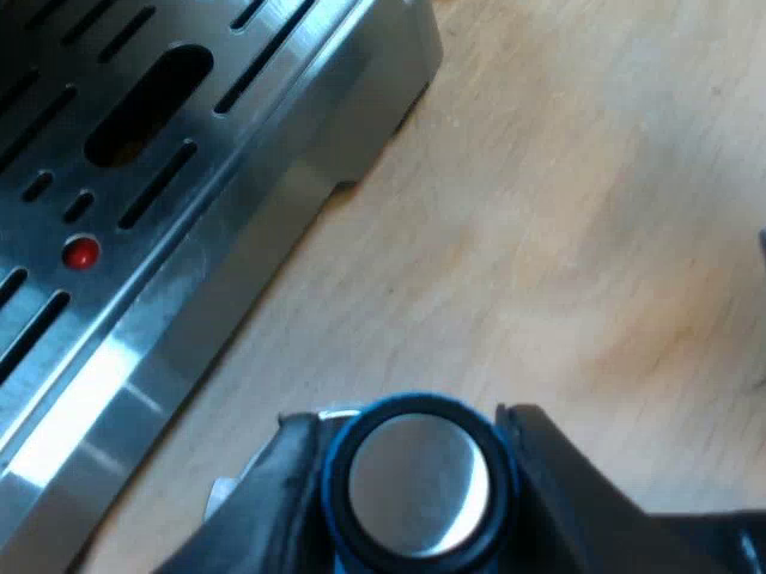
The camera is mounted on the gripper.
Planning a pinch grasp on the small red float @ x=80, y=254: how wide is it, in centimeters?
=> 1.0 cm
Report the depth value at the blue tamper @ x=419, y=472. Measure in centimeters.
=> 9.0 cm
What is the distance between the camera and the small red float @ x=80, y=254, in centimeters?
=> 21.2 cm
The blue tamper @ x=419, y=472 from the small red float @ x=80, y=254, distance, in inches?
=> 6.2 in
